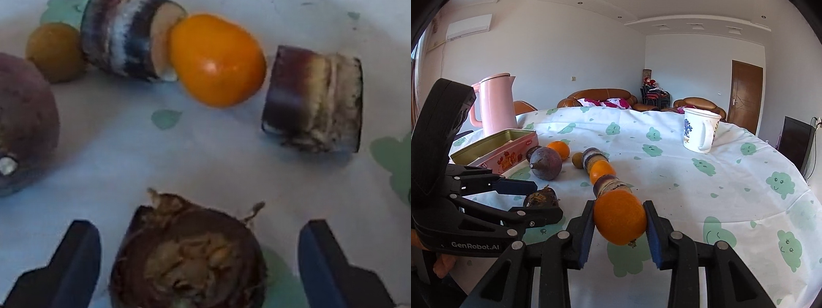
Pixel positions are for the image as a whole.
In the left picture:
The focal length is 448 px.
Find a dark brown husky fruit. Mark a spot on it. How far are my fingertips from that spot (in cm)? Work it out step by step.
Where the fingertips would meet: pixel (197, 234), depth ~ 13.1 cm
Dark brown husky fruit: pixel (189, 279), depth ~ 10.3 cm
Forward = object depth - fingertip depth = 10.3 - 13.1 = -2.8 cm
Right of the fingertips ~ -0.2 cm
Down from the fingertips ~ 0.4 cm
Straight-line distance = sqrt(forward**2 + right**2 + down**2) = sqrt((-2.8)**2 + (-0.2)**2 + 0.4**2) = 2.8 cm
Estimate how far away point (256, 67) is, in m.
0.17
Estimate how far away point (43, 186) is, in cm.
15.2
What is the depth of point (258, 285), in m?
0.11
